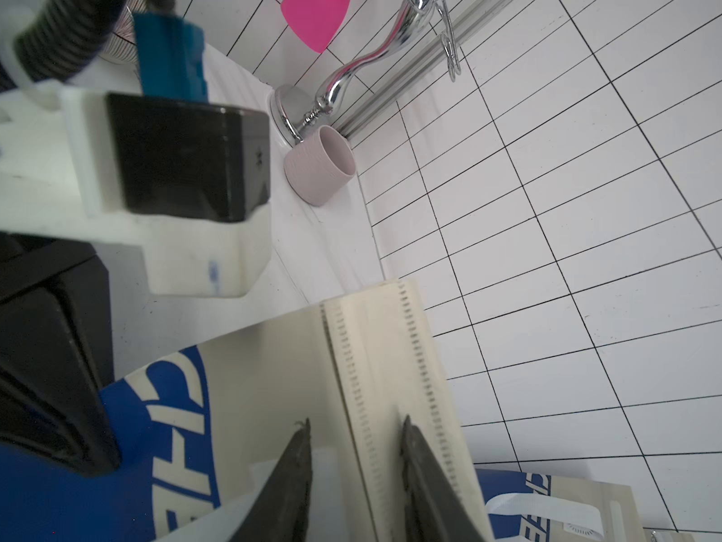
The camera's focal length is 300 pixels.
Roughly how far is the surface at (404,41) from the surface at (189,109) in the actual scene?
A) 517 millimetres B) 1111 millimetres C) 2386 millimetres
A) 517 millimetres
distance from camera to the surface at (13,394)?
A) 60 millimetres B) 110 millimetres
B) 110 millimetres
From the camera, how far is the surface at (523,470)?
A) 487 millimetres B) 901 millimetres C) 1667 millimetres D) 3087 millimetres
A) 487 millimetres
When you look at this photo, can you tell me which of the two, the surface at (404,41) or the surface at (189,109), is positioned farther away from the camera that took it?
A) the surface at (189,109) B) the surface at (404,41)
B) the surface at (404,41)
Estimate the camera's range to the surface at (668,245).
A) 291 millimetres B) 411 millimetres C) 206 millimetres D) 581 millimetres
B) 411 millimetres
